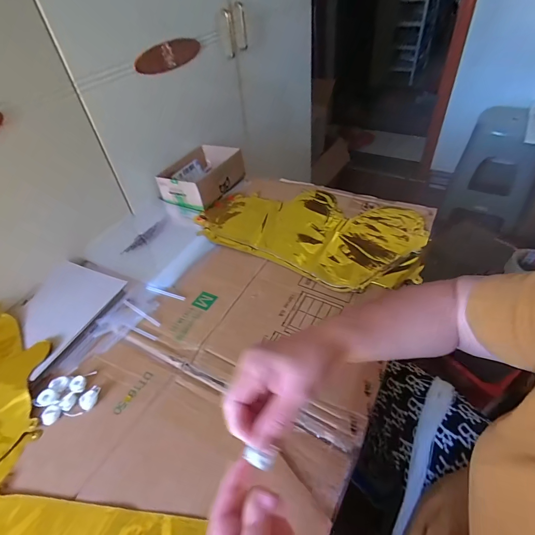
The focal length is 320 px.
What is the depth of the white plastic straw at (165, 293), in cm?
55.4
